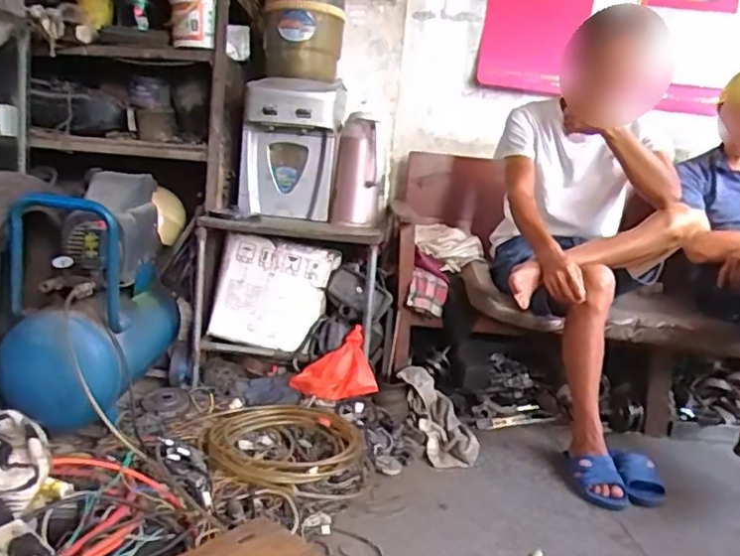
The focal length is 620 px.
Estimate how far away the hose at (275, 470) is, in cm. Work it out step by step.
Edges: (204, 445), (365, 445)
Real span ≈ 36.3 cm
Span in the image = 365 - 204 = 161 px
Distance = focal length * real span / span in the image = 620 * 36.3 / 161 = 139.8 cm
